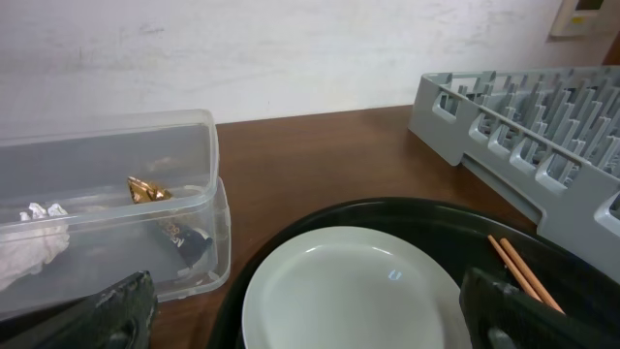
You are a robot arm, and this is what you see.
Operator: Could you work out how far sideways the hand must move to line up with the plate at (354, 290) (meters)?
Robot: The horizontal offset in the image from the tool tip to the plate at (354, 290) is 0.041 m to the right.
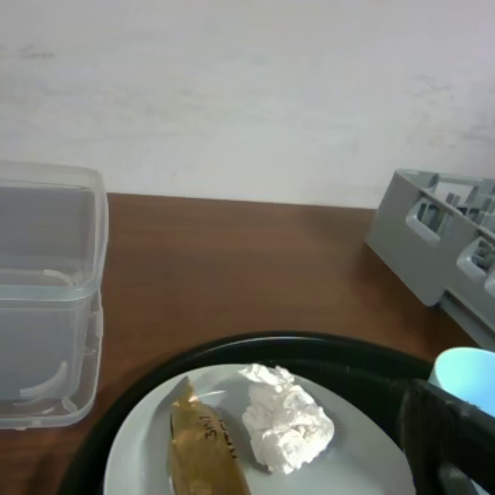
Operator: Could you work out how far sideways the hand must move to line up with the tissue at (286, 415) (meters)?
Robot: The horizontal offset in the image from the tool tip to the tissue at (286, 415) is 0.061 m to the right.
